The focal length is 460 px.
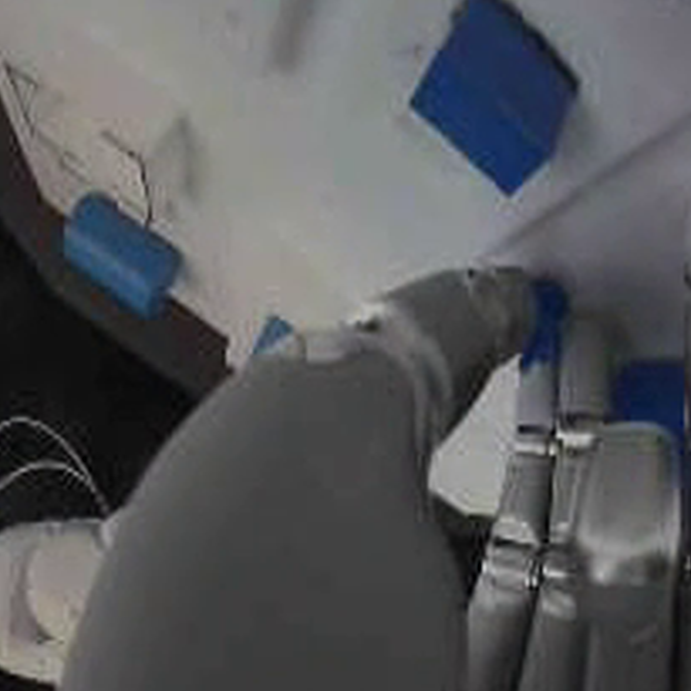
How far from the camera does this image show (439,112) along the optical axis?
0.069m

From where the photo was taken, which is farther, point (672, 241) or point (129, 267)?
point (129, 267)

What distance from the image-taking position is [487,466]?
25.3 cm

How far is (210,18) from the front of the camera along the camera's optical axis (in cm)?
10.6

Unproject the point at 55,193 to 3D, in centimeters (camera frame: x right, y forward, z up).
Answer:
(-19.1, 27.1, 8.6)

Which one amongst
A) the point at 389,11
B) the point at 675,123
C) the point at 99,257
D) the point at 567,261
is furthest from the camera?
the point at 99,257

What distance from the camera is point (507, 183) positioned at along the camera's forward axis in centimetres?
7.0

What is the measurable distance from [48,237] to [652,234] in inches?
18.57

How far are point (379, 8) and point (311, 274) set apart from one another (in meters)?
0.104

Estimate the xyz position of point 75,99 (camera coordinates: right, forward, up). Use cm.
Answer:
(-9.4, 14.1, 7.1)

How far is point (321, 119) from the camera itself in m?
0.118

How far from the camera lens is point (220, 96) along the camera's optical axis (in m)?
0.130

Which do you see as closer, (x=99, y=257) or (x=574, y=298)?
(x=574, y=298)

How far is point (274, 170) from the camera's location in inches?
5.72

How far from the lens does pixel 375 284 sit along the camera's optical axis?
16.3 cm

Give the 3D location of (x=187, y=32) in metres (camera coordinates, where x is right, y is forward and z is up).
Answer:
(-0.044, 0.114, 0.069)

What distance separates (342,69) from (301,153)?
0.033 metres

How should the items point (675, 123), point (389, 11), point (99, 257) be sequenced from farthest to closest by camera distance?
point (99, 257) > point (389, 11) > point (675, 123)

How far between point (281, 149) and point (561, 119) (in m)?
0.090

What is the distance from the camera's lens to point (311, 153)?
0.130m

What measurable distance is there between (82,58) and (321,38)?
9.9 centimetres

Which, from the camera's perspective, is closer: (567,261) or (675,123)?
(675,123)

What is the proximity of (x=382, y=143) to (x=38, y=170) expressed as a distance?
10.04 inches
